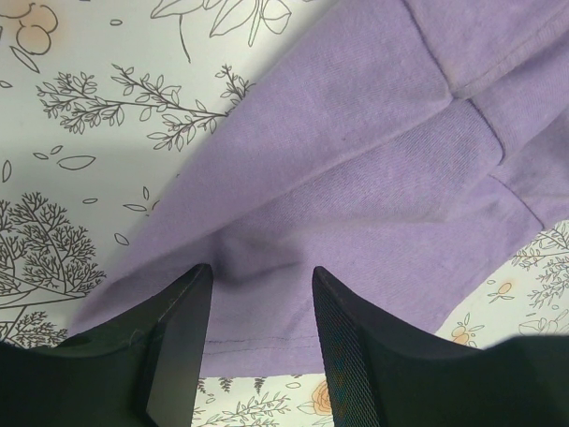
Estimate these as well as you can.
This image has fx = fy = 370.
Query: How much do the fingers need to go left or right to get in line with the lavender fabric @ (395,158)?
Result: 5.3 centimeters right
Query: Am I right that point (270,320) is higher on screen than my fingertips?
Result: no
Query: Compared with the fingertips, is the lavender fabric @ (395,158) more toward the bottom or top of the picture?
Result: top
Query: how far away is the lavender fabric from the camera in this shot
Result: about 14.2 centimeters
